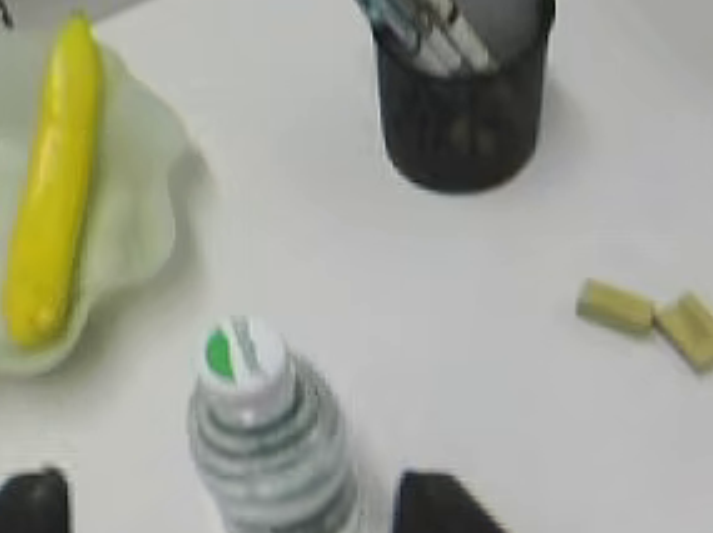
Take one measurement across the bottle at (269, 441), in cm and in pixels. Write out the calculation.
True size ≈ 5.6 cm
Edges: (200, 476), (338, 407)
Size in pixels = sqrt((338 - 200)^2 + (476 - 407)^2) = 154 px
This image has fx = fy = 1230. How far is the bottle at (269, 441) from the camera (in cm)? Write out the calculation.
Distance = focal length * true size / size in pixels = 1230 * 5.6 / 154 = 44.7 cm
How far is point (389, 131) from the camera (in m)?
0.613
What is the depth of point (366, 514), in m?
0.539
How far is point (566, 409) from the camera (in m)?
0.547
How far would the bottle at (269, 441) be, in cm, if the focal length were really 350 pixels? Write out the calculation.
Distance = focal length * true size / size in pixels = 350 * 5.6 / 154 = 12.7 cm
